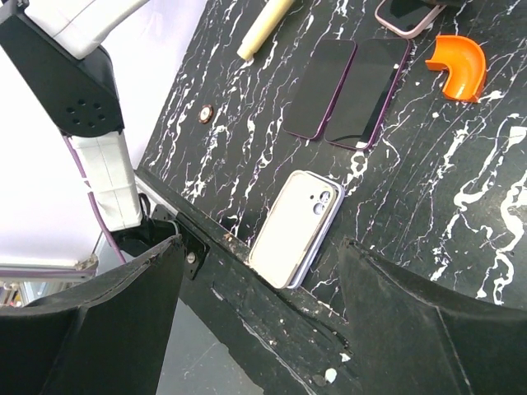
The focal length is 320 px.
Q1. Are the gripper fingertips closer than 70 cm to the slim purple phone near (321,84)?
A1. yes

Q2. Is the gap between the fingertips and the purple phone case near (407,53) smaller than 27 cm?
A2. no

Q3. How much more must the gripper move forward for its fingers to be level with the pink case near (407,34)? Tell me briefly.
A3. 33.0 cm.

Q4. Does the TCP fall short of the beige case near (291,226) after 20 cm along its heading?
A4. no

